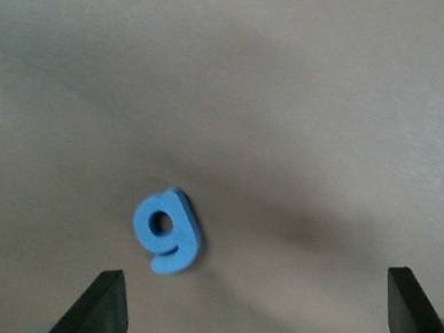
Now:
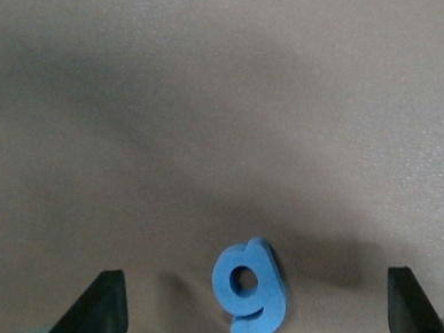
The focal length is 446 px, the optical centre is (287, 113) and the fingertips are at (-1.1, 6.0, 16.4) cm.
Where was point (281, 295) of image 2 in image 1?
[193, 235]
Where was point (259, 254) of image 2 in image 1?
[174, 201]
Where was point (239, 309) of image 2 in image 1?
[157, 247]
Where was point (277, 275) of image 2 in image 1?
[189, 218]
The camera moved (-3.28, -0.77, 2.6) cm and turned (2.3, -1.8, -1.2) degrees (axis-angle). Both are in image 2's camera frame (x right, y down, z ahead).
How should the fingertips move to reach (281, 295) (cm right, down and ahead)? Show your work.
Same point in image 1: (193, 235)
Lens distortion: small
Corrected for the turn = (193, 235) rotated by (-2.3, 1.8, 1.2) degrees = (204, 252)
Disparity in x = 204 - 281 = -77 px
Pixels from centre = 204 - 287 = -83 px
Depth = (focal length × move right - pixels from centre × move ahead) / disparity = (446 × (-3.28) - (-83) × 2.6) / (-77) = (-1462.88 - (-215.8)) / (-77) = -1247.08 / (-77) = 16.2 cm
Right of the camera = (x - centre x) × depth / focal length = (281 - 287) × 16.2 / 446 = -0.2 cm
Down from the camera = (y - centre y) × depth / focal length = (295 - 113) × 16.2 / 446 = 6.6 cm
Offset = (right, down, depth) - fingertips = (-0.2, 6.6, 16.2) - (-1.1, 6.0, 16.4) = (0.9, 0.6, -0.2) cm
Between the fingers? yes
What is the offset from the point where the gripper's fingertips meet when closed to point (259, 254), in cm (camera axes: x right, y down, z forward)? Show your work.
Same point in image 1: (174, 201)
Lens distortion: small
Corrected for the turn = (174, 201) rotated by (-2.3, 1.8, 1.2) degrees = (186, 217)
Disparity in x = 186 - 259 = -73 px
Pixels from centre = 186 - 287 = -101 px
Depth = (focal length × move right - pixels from centre × move ahead) / disparity = (446 × (-3.28) - (-101) × 2.6) / (-73) = (-1462.88 - (-262.6)) / (-73) = -1200.28 / (-73) = 16.4 cm
Right of the camera = (x - centre x) × depth / focal length = (259 - 287) × 16.4 / 446 = -1.0 cm
Down from the camera = (y - centre y) × depth / focal length = (254 - 113) × 16.4 / 446 = 5.2 cm
Offset = (right, down, depth) - fingertips = (-1.0, 5.2, 16.4) - (-1.1, 6.0, 16.4) = (0.1, -0.8, 0.0) cm
Between the fingers? yes
